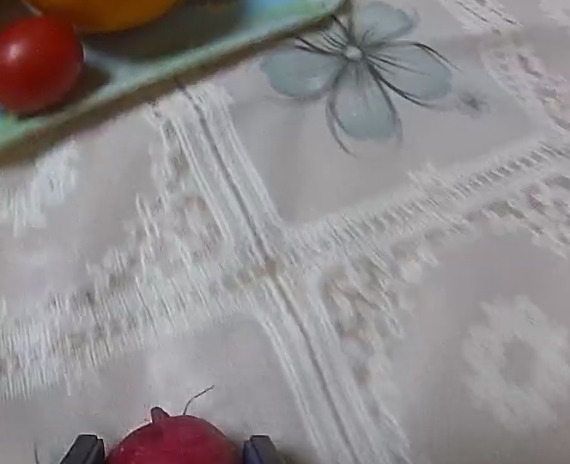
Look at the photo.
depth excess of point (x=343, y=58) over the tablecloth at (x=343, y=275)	3 cm
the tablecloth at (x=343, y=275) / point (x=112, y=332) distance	7 cm
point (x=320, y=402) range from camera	19 cm
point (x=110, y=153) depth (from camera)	20 cm
